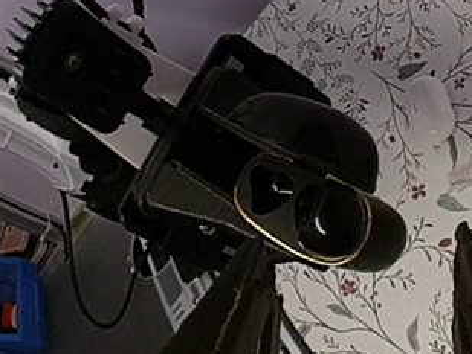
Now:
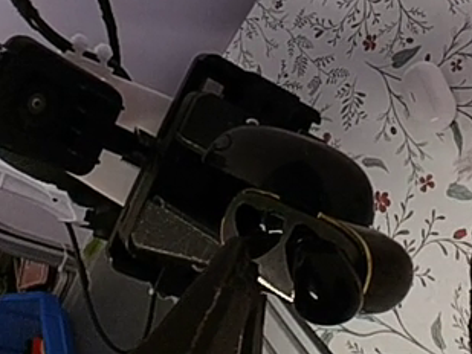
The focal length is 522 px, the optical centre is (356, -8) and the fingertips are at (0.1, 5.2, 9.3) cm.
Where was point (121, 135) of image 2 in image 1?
[146, 100]
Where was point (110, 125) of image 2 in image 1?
[137, 90]
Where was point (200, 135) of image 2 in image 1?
[220, 105]
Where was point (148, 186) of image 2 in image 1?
[166, 151]
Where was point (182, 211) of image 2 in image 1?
[197, 173]
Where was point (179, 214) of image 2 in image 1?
[194, 176]
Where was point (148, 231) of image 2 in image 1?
[163, 190]
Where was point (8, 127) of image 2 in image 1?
[45, 80]
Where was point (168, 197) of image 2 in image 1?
[185, 161]
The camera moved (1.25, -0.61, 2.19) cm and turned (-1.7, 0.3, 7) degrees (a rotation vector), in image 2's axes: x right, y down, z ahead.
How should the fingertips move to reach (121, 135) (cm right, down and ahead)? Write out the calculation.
In image 1: (146, 100)
Lens distortion: too large to triangulate
Estimated depth ≈ 18.3 cm
Right of the camera ≈ -9.1 cm
Down from the camera ≈ 5.5 cm
From the fingertips = (right, down, depth) - fingertips = (-9.1, 5.5, 18.3) - (0.1, 5.2, 9.3) = (-9.2, 0.3, 9.0) cm
Would closing now pinch that exact spot? no
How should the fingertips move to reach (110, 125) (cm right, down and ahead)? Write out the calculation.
In image 1: (137, 90)
Lens distortion: too large to triangulate
Estimated depth ≈ 16.8 cm
Right of the camera ≈ -8.8 cm
Down from the camera ≈ 4.8 cm
From the fingertips = (right, down, depth) - fingertips = (-8.8, 4.8, 16.8) - (0.1, 5.2, 9.3) = (-8.9, -0.4, 7.5) cm
Would closing now pinch that exact spot? no
